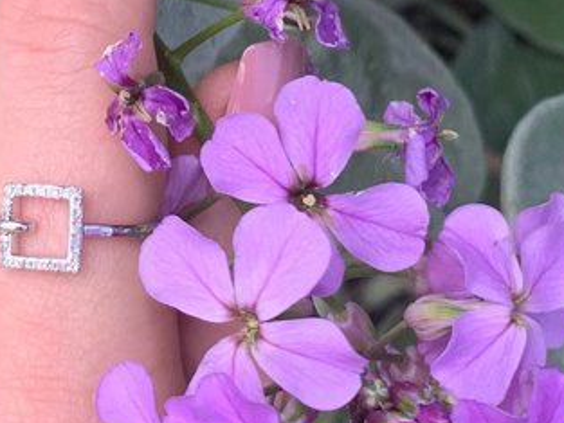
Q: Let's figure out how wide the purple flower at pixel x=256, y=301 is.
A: 2.4 cm
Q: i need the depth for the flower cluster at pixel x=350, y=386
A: 22.5 cm
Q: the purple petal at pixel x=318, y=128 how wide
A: 0.8 cm
